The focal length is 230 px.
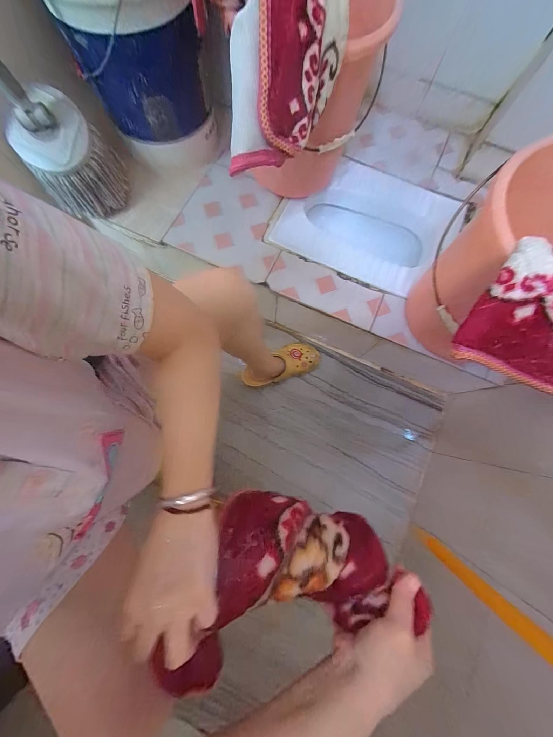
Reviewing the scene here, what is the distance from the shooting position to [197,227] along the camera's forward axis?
662 millimetres

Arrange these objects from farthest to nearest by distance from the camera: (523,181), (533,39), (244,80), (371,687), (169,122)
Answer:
(533,39), (169,122), (523,181), (244,80), (371,687)

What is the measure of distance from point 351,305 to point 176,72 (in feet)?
1.95

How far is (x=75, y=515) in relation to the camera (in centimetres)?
21.8

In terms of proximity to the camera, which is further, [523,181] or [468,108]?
[468,108]

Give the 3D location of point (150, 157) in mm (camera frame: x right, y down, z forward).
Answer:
(-344, -577, 637)

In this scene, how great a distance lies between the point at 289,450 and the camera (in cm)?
72.0

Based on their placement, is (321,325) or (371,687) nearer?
(371,687)

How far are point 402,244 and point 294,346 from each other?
509 millimetres

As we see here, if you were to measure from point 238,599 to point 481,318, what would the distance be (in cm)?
42.6

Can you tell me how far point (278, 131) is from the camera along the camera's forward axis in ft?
1.14

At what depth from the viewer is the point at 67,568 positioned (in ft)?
1.00

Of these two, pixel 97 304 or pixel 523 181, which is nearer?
pixel 97 304

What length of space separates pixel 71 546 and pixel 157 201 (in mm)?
814

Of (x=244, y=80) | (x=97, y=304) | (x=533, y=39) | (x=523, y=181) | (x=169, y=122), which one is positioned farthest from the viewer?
(x=533, y=39)

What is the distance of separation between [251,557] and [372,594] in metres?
0.14

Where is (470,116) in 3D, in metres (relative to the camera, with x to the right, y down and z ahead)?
(0.583, -0.761, 0.704)

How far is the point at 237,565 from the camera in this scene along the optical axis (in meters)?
0.23

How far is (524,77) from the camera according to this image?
1.669 feet

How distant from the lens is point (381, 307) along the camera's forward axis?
61.3 centimetres

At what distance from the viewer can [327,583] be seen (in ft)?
0.81

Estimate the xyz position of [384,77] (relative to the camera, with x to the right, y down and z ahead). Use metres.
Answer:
(0.293, -0.791, 0.634)

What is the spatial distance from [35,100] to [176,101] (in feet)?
0.89
